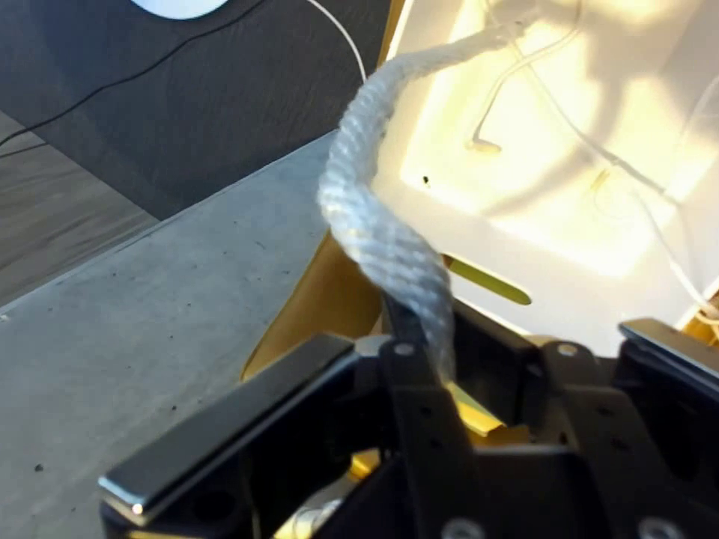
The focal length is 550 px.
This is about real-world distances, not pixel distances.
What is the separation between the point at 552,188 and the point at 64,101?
5.528ft

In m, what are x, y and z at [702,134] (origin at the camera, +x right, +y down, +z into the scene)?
(0.309, -0.122, 0.511)

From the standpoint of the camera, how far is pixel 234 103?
1474 millimetres

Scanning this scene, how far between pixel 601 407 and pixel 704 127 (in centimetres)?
51.1

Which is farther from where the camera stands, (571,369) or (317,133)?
(317,133)

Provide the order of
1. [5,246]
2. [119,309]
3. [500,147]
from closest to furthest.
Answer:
[500,147] → [119,309] → [5,246]

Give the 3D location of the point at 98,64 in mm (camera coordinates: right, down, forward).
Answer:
(-779, -611, 1603)

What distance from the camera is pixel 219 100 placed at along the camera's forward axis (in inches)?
58.58

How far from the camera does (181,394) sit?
25.69 inches

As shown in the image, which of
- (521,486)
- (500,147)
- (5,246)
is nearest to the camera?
(521,486)

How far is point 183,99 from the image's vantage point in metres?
1.536

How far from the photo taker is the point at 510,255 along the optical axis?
1.935ft

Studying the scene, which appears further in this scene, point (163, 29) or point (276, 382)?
point (163, 29)

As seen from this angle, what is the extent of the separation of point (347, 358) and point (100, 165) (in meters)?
1.906

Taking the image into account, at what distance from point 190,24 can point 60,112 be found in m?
0.645

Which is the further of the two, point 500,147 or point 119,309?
point 119,309

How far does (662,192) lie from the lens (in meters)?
0.546

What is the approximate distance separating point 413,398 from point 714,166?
1.724 ft

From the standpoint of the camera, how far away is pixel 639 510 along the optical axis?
2.95 inches

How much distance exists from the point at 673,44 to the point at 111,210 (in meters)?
1.660

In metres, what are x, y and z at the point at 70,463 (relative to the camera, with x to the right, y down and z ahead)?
(-0.294, 0.197, 0.545)

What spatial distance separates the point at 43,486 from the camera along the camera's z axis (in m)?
0.520

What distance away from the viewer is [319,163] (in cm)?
119.3
